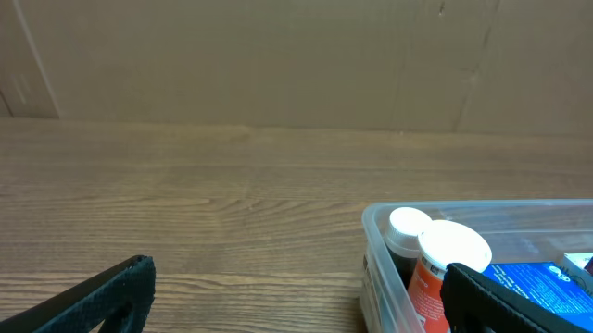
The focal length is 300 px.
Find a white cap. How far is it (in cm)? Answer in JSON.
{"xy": [409, 218], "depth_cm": 20.4}
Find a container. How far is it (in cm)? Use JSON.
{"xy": [534, 230], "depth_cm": 27.5}
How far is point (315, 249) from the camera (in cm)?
33.1
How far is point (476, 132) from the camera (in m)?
0.649
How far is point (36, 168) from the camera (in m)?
0.441
